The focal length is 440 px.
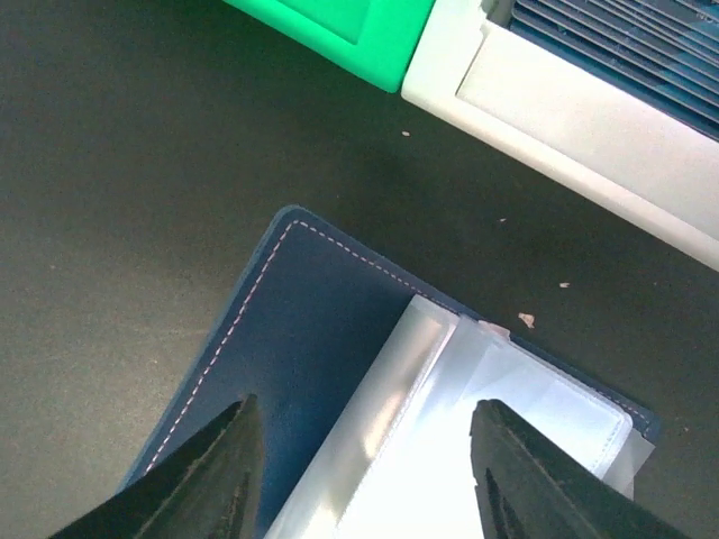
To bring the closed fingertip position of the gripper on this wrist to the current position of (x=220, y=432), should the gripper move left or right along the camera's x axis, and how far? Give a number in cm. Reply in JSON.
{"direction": "left", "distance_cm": 2.6}

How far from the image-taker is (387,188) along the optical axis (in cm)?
16.1

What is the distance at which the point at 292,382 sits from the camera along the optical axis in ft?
0.521

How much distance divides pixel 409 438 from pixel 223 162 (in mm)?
117

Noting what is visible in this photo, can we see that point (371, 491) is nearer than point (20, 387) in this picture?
Yes

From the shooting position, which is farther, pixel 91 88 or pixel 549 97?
pixel 91 88

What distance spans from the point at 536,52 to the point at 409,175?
0.060 metres

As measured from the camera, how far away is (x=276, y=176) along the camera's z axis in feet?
0.535

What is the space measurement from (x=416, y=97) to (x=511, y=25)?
0.156 feet

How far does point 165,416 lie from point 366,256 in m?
0.096

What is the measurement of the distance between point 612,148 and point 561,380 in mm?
70

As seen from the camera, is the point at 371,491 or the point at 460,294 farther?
the point at 460,294

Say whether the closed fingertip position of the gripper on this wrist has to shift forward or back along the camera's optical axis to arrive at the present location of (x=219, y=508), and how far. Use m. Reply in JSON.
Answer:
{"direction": "back", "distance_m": 0.021}

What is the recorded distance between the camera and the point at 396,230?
0.526ft

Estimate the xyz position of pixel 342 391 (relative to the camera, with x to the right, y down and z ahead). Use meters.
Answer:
(-0.005, 0.043, 0.158)

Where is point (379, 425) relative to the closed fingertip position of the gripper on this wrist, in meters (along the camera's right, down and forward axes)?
(0.005, 0.015, 0.041)

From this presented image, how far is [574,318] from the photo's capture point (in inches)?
6.16

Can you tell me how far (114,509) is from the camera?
54mm

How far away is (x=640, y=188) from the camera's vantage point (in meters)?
0.121

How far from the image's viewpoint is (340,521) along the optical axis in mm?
131

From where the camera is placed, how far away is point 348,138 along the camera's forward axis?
162 millimetres

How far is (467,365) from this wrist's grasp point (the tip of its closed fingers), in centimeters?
5.1

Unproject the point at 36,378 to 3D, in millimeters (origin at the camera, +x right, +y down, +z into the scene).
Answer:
(-123, 42, 168)

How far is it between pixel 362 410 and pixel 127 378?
0.300 ft

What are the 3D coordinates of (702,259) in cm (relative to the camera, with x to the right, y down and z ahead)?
(10.3, -0.3, 12.8)
